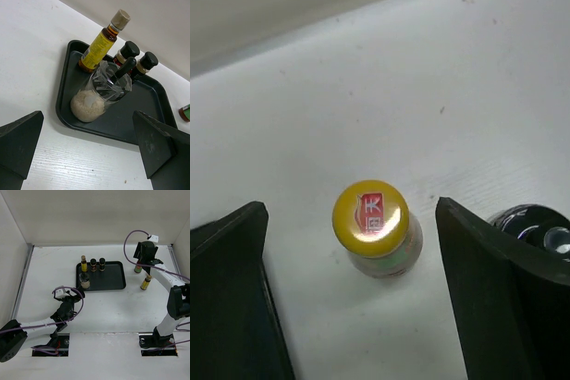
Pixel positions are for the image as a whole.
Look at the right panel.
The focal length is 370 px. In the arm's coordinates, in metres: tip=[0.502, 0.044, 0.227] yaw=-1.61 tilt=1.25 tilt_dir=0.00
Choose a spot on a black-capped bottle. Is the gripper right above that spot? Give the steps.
Black-capped bottle: at (541, 228)
Where the gripper would land: (353, 212)
Error right in the picture ≈ 0.093 m
Error up in the picture ≈ 0.000 m
Picture right, in the arm's axes = (cos(yaw), sin(yaw)) = (cos(-1.61), sin(-1.61)) = (-0.039, -0.999)
Picture up, in the arm's axes = (-sin(yaw), cos(yaw)) = (0.999, -0.039)
Move = error right × picture right + error up × picture up = 0.093 × (-0.039, -0.999) + 0.000 × (0.999, -0.039) = (-0.004, -0.093) m
Target = tip + move = (0.502, 0.044) + (-0.004, -0.093) = (0.498, -0.049) m
Distance to move = √((-0.004)² + (-0.093)²) = 0.093 m
Lined up (within 0.02 m)? 0.093 ≥ 0.02, so no
